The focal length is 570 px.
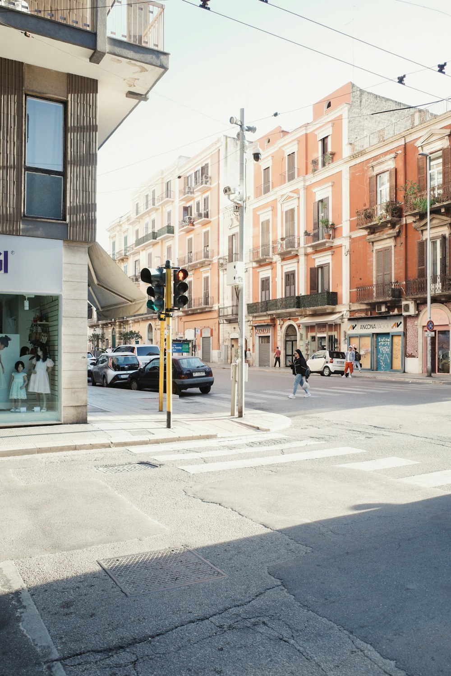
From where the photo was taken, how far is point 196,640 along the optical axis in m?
3.05

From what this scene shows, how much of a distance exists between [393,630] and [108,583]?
183 centimetres

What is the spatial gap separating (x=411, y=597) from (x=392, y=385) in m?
20.7

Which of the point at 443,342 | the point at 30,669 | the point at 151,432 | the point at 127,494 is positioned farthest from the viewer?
the point at 443,342

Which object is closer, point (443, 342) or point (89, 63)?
point (89, 63)

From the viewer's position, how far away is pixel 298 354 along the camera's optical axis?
58.5 ft

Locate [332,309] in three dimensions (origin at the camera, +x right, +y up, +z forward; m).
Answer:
(7.06, 1.87, 37.62)

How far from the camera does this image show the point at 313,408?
14.6 m

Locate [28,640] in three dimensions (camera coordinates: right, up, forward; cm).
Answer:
(-107, -164, 308)

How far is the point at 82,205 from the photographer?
1137cm

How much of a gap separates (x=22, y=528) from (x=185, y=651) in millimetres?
2490

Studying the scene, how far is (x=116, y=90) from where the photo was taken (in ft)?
39.7

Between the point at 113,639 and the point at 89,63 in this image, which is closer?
the point at 113,639

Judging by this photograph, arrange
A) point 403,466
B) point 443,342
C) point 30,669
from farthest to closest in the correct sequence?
point 443,342 → point 403,466 → point 30,669

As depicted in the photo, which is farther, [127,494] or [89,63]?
[89,63]

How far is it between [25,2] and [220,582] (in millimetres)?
10792

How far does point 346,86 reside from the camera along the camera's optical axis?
124 feet

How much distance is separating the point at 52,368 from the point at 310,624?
9.07m

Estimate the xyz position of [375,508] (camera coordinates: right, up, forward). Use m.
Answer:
(1.44, -1.64, 5.47)

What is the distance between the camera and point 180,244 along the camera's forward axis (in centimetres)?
5728

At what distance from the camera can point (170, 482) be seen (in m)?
6.61

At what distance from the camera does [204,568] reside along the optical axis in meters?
4.05

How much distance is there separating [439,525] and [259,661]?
267 centimetres
